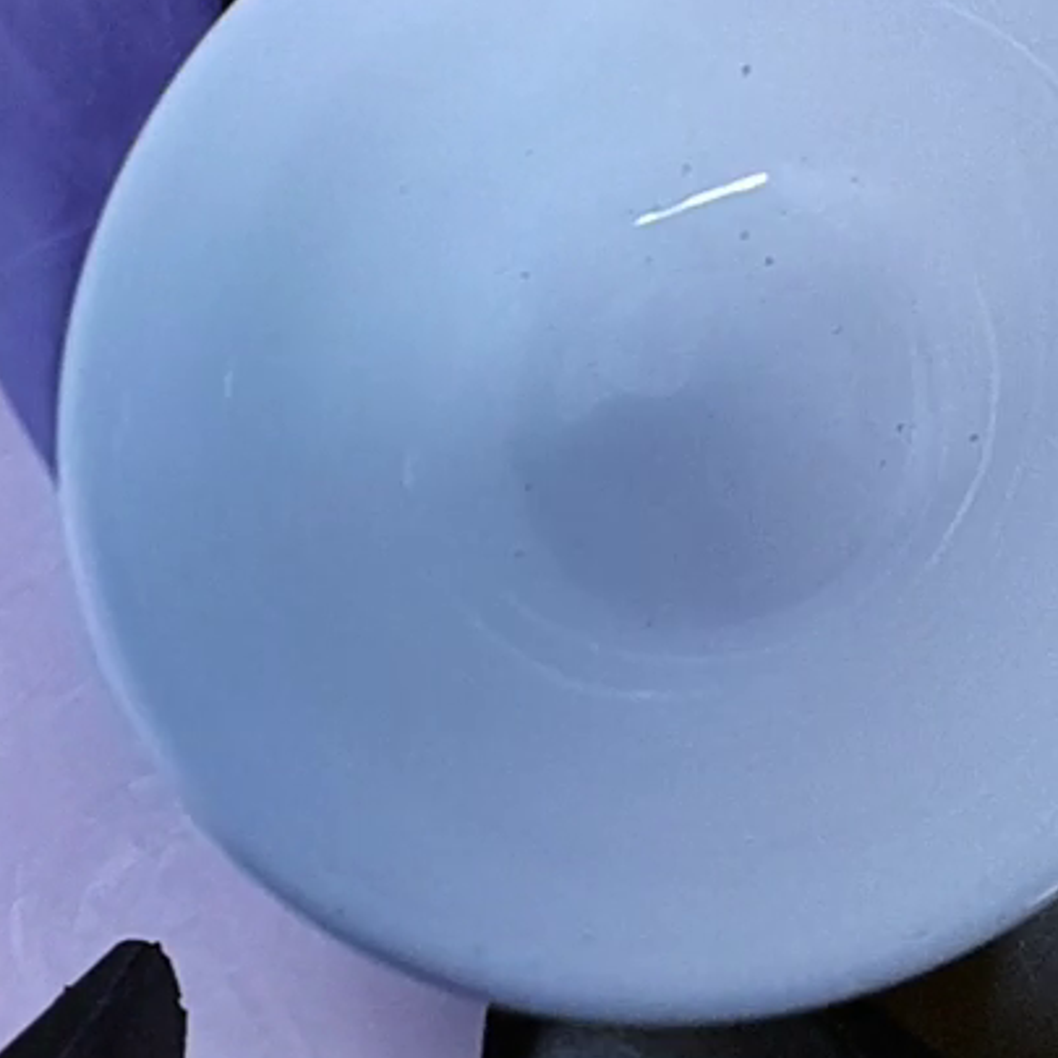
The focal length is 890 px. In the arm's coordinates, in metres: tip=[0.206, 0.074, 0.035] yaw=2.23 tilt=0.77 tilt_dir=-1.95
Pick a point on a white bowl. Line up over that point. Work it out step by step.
White bowl: at (641, 419)
Where the gripper would land: (542, 938)
Gap right in the image: about 0.022 m
Gap up in the image: about 0.066 m
Image right, in the arm's axes = (cos(yaw), sin(yaw)) = (cos(2.23), sin(2.23)) = (-0.612, 0.790)
Image up, in the arm's axes = (-sin(yaw), cos(yaw)) = (-0.790, -0.612)
Move = gap right * image right + gap up * image up = 0.022 * (-0.612, 0.790) + 0.066 * (-0.790, -0.612) = (-0.066, -0.023) m
Goal = tip + move = (0.206, 0.074) + (-0.066, -0.023) = (0.140, 0.051) m
Distance to move = sqrt((-0.066)^2 + (-0.023)^2) = 0.070 m
Lined up before the move (within 0.02 m)? 0.070 >= 0.02, so no
